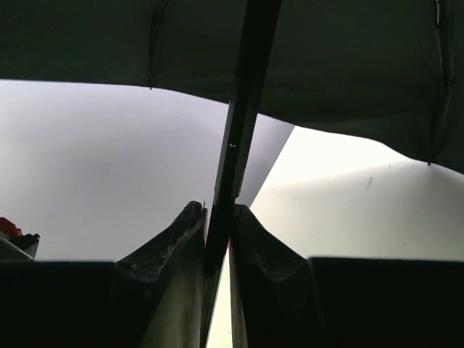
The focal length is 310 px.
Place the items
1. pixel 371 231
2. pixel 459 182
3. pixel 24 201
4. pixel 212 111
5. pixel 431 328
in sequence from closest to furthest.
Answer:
pixel 431 328 → pixel 459 182 → pixel 371 231 → pixel 24 201 → pixel 212 111

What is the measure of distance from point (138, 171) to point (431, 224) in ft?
1.688

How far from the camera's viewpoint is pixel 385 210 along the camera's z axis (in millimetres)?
470

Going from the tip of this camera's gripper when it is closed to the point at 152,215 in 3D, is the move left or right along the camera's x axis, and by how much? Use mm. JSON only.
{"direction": "left", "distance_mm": 165}

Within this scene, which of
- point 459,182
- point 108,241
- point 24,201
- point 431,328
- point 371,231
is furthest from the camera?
point 108,241

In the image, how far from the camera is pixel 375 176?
20.28 inches

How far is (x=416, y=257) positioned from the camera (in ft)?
1.314

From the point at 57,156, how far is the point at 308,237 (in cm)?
47.9

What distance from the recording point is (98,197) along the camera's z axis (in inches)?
24.02

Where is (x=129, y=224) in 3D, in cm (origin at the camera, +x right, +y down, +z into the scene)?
(-21.4, 10.7, 64.7)

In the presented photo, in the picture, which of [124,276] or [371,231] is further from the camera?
[371,231]

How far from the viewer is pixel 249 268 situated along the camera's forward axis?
0.246 feet

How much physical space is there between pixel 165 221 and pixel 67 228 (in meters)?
0.193

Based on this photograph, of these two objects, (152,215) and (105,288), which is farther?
(152,215)

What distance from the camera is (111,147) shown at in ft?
2.009

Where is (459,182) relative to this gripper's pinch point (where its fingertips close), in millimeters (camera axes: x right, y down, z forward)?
(303, -7, 262)

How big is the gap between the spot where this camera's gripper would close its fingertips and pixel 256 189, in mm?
607

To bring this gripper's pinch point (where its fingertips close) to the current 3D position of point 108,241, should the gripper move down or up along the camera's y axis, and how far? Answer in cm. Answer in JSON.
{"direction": "down", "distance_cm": 12.1}

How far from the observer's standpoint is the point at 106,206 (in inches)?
24.40

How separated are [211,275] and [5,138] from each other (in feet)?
1.845

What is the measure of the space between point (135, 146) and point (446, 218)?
1.763ft

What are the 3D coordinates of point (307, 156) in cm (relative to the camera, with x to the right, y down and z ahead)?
(16.0, -3.8, 67.4)

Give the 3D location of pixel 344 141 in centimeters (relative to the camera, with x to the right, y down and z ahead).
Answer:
(21.8, -6.3, 61.1)

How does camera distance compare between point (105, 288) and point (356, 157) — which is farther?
point (356, 157)

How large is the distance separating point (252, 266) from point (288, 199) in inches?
22.86

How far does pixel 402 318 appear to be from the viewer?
31mm

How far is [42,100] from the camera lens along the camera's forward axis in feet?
1.792
